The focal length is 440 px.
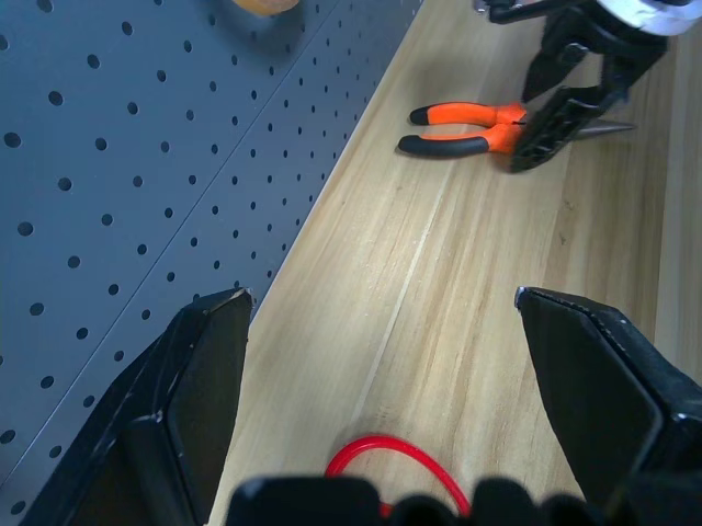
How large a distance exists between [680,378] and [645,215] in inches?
9.91

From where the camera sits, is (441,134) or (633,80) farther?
(441,134)

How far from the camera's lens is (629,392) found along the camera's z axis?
6.7cm

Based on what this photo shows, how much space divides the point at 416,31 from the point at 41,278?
40.6 centimetres

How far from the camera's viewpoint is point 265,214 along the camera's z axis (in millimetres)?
296

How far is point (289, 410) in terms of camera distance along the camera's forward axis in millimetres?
264

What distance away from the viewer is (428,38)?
1.389 ft

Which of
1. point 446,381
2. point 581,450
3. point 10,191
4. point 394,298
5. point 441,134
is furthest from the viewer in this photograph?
point 441,134

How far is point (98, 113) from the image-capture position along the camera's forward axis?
0.182 meters

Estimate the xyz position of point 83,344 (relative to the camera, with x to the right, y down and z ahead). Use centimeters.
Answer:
(-12.4, 3.6, 19.8)

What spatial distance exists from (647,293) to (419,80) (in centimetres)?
26.0

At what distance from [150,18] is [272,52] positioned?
0.088 m

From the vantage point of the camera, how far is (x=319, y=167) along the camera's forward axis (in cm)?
34.2

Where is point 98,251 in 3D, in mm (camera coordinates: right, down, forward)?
(-115, -7, 195)

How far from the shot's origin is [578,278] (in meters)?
0.262

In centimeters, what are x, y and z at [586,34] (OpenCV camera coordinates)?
(12.4, -12.2, 22.4)

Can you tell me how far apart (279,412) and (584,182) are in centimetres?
25.4

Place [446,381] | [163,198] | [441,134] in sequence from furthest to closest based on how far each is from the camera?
[441,134] > [446,381] > [163,198]

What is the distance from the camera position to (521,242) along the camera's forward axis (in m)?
0.285

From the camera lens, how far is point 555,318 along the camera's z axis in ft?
0.294

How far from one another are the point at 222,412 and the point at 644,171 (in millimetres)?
315

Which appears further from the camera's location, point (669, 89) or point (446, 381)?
point (669, 89)
